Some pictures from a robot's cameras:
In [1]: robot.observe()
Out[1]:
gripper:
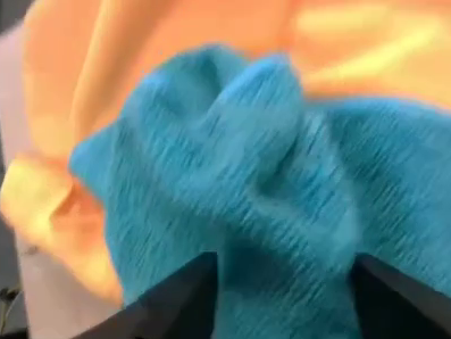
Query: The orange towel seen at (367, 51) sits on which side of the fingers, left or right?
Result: right
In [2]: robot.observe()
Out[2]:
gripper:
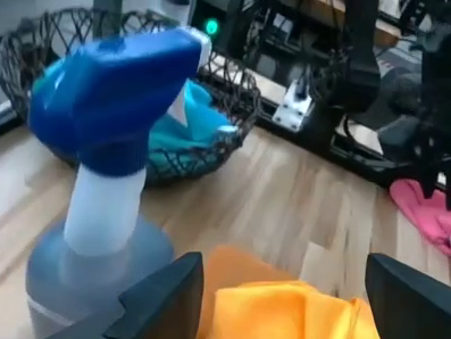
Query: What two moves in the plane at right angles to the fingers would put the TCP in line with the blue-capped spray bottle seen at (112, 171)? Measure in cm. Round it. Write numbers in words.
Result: left: eight centimetres, up: one centimetre
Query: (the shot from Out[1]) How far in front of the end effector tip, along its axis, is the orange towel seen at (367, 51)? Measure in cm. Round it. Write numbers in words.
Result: eight centimetres
